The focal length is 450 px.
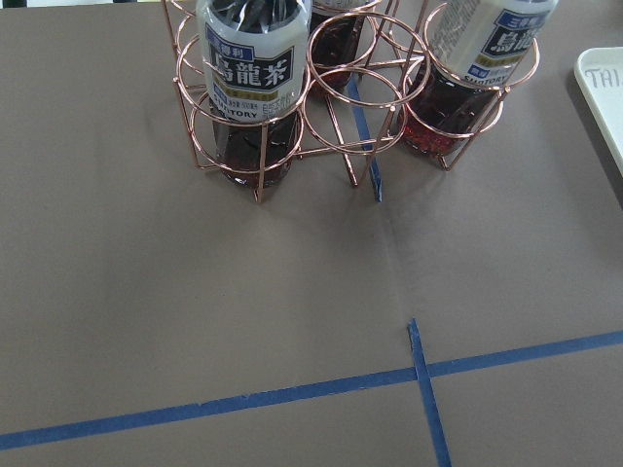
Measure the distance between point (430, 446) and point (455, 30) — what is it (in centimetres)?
29.1

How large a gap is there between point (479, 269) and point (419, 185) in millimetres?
90

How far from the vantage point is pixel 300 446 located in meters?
0.318

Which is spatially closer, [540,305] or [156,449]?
[156,449]

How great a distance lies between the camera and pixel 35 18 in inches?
17.32

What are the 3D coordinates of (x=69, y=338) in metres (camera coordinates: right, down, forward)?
(-0.177, 0.075, 0.331)

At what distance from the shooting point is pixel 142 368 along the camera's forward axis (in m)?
0.328

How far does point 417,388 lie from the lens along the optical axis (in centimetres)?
34.1

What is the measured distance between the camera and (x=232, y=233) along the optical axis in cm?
37.4

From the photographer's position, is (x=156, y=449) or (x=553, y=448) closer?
(x=156, y=449)

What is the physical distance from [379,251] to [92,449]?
255 millimetres

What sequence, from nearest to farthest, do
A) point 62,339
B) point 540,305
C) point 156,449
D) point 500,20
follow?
point 500,20
point 156,449
point 62,339
point 540,305

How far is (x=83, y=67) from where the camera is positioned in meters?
0.423

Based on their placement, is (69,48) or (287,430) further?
(69,48)

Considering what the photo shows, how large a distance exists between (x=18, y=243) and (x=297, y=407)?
25.0 cm

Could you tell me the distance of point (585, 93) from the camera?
0.462 m

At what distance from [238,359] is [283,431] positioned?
0.198 feet

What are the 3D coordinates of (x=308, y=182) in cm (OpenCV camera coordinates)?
(-0.3, -4.7, 39.9)

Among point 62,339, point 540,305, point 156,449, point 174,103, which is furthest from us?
point 174,103

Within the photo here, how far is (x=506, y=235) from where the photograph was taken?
1.306 ft

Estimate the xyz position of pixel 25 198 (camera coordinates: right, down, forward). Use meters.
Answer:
(-0.233, -0.030, 0.368)

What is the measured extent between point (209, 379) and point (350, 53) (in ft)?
0.962

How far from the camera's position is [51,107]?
403 mm
